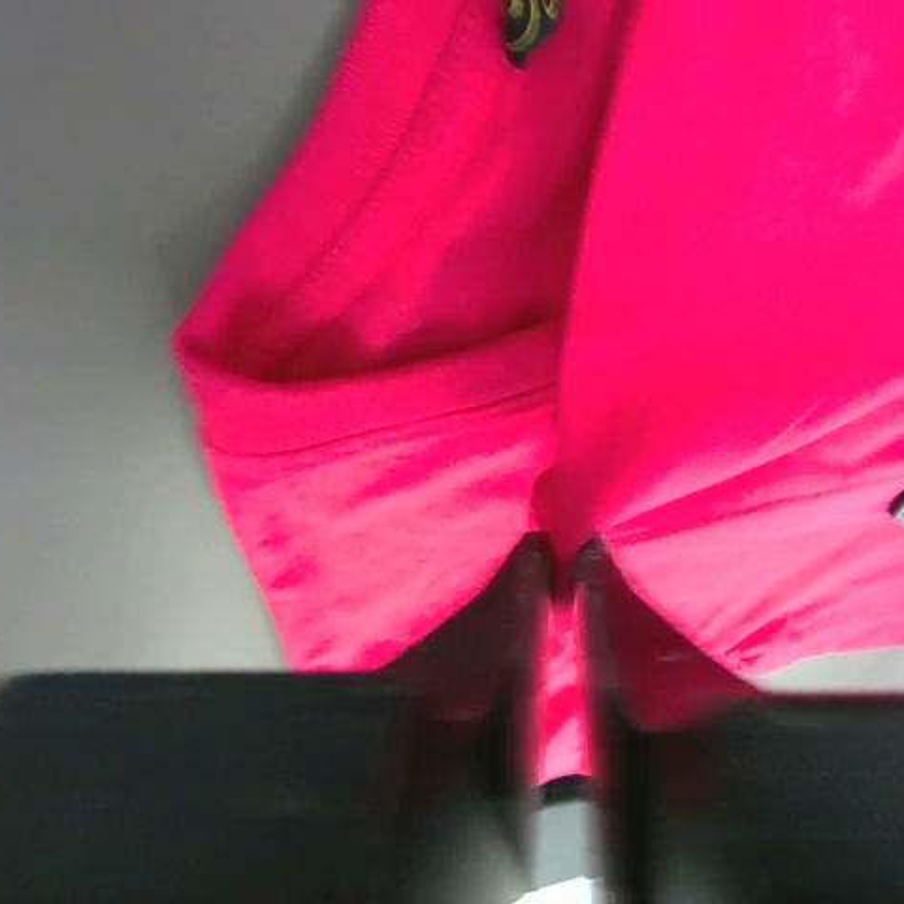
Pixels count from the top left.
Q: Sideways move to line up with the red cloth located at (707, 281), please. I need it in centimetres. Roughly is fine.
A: 3 cm to the right.
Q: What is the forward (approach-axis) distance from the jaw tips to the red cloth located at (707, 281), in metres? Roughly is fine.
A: 0.04 m.
